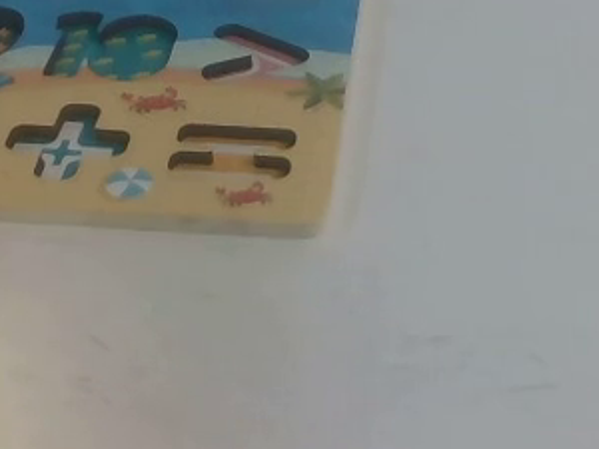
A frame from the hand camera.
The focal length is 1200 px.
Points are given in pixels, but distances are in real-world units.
The Euclidean distance from pixel (526, 304) to pixel (258, 364) measures 0.070 m.
Pixel (84, 126) appears at a camera distance of 0.370 m.
Pixel (584, 138) is more remote from the camera than pixel (236, 314) by 0.049 m.
The 3D distance between pixel (584, 138) and pixel (236, 314) comes to 0.123 m.
